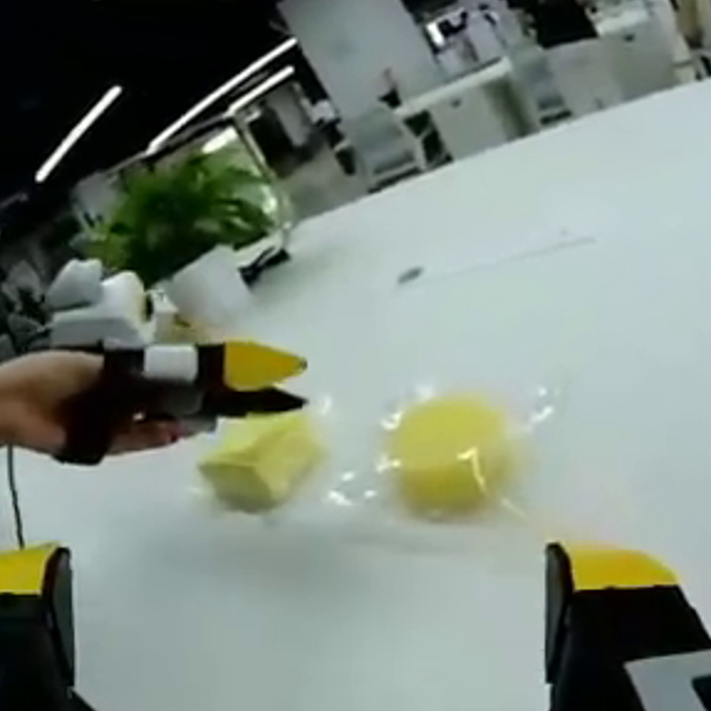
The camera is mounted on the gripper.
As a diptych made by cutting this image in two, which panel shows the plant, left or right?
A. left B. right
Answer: A
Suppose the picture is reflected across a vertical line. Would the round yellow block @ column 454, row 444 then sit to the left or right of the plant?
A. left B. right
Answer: A
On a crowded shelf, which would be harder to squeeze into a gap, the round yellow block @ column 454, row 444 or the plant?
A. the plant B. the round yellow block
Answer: A
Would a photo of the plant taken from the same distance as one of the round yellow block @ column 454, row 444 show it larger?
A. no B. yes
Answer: B
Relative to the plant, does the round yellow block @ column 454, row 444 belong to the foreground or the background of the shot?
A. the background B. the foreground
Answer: B
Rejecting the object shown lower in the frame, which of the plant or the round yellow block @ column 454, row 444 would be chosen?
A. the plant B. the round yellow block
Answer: A
